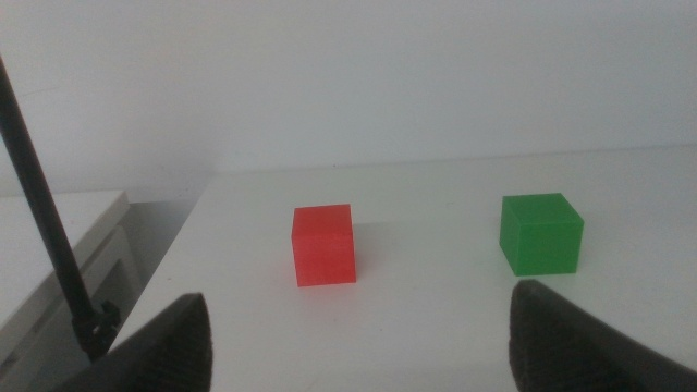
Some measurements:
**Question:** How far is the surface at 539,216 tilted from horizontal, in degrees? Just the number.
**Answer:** 1

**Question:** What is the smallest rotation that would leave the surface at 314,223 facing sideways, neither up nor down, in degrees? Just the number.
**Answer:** 90

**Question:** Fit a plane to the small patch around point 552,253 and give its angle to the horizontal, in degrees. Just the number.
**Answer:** 87

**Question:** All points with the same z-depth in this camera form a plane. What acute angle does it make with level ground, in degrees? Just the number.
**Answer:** 64

